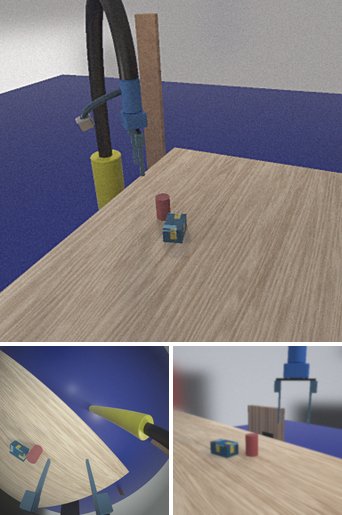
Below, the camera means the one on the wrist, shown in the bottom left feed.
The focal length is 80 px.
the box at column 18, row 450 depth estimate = 16.8 centimeters
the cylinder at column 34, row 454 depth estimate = 16.4 centimeters
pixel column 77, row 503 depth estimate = 164.1 centimeters
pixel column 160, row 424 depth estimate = 132.0 centimeters
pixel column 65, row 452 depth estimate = 22.1 centimeters
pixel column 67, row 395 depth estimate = 94.4 centimeters
